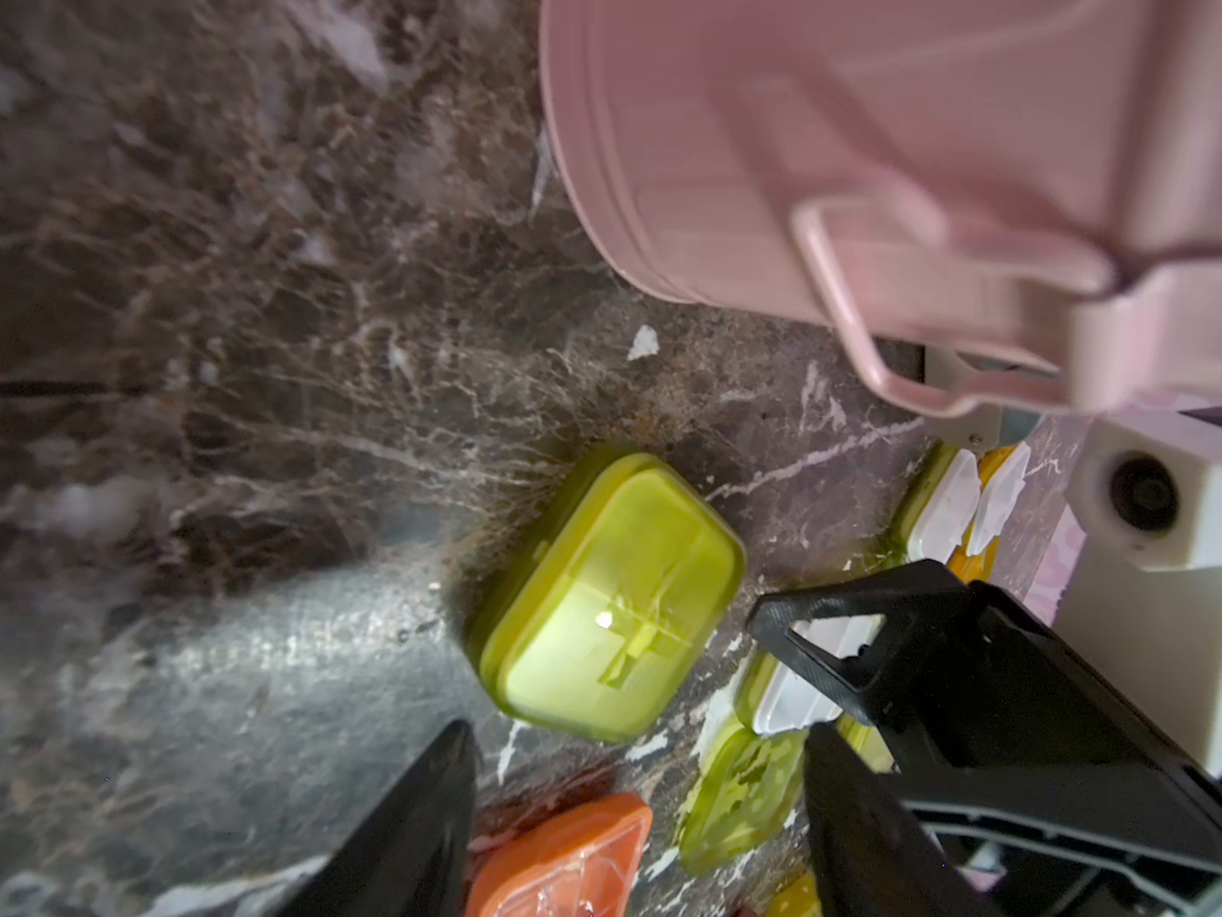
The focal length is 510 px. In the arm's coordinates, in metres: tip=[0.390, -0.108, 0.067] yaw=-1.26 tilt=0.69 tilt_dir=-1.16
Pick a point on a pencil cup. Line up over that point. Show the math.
Pencil cup: at (875, 159)
Where the gripper would land: (540, 635)
Gap right in the picture ~ 0.020 m
Gap up in the picture ~ 0.090 m
Picture right, in the arm's axes = (cos(yaw), sin(yaw)) = (cos(-1.26), sin(-1.26)) = (0.306, -0.952)
Picture up, in the arm's axes = (-sin(yaw), cos(yaw)) = (0.952, 0.306)
Move = gap right * picture right + gap up * picture up = 0.020 * (0.306, -0.952) + 0.090 * (0.952, 0.306) = (0.092, 0.009) m
Target = tip + move = (0.390, -0.108) + (0.092, 0.009) = (0.482, -0.099) m
Length of the move = sqrt(0.092**2 + 0.009**2) = 0.092 m
Already lined up (within 0.02 m)? 0.092 >= 0.02, so no
